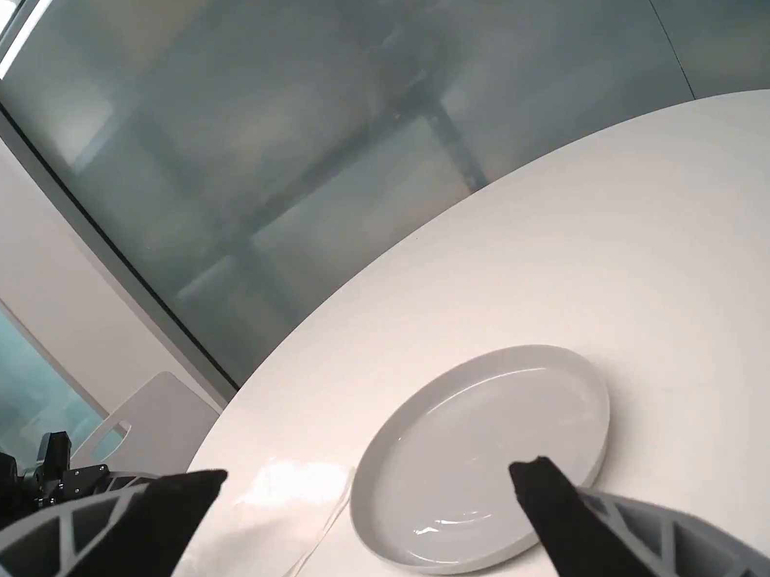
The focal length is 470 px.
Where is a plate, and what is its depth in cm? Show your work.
Pixel: (482, 453)
Edge pixels: (388, 562), (579, 355)
Apparent size = sqrt((579 - 388)^2 + (562 - 355)^2) = 282 px
Actual size ≈ 18.1 cm
Depth = focal length * actual size / apparent size = 470 * 18.1 / 282 = 30.2 cm
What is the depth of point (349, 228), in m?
1.12
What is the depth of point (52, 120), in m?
1.11
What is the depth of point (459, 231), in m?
0.75
